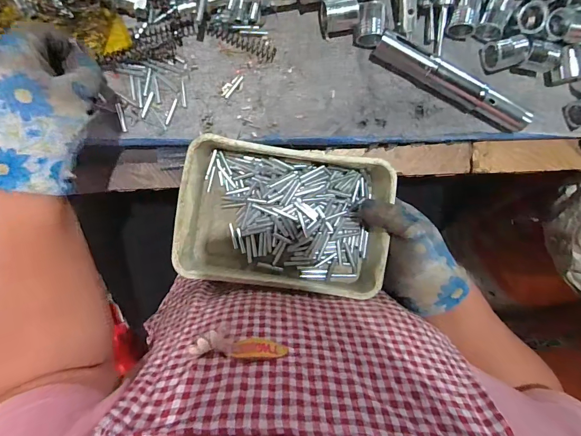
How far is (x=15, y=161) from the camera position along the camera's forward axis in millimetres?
244

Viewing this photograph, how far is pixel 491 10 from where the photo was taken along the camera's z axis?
36.8 centimetres

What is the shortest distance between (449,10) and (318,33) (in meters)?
0.136

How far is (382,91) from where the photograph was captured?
382mm

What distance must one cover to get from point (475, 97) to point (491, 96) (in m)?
0.016

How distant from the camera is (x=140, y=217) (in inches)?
19.39

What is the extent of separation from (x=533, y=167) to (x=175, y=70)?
1.349ft

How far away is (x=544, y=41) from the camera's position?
1.223 ft

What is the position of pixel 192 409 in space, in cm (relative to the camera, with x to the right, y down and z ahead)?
(-5.9, 11.7, 21.4)

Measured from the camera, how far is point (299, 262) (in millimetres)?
370

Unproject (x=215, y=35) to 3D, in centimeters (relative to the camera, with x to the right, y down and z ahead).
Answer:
(-7.8, -18.8, 36.3)

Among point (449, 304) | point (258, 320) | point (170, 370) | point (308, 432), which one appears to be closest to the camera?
point (308, 432)

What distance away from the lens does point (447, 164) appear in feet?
1.302

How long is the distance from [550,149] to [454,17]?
0.190m

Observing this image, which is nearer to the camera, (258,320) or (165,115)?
(258,320)

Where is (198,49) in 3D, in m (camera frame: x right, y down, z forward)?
(-0.095, -0.174, 0.363)

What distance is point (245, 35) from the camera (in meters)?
0.365

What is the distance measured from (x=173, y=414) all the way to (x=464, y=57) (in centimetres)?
43.4

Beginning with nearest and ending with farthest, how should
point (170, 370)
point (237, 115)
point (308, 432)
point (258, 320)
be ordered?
1. point (308, 432)
2. point (170, 370)
3. point (258, 320)
4. point (237, 115)

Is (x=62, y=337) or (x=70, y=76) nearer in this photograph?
(x=70, y=76)

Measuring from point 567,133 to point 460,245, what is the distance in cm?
54.4

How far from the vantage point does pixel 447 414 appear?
0.231m

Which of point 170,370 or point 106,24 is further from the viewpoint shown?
point 106,24
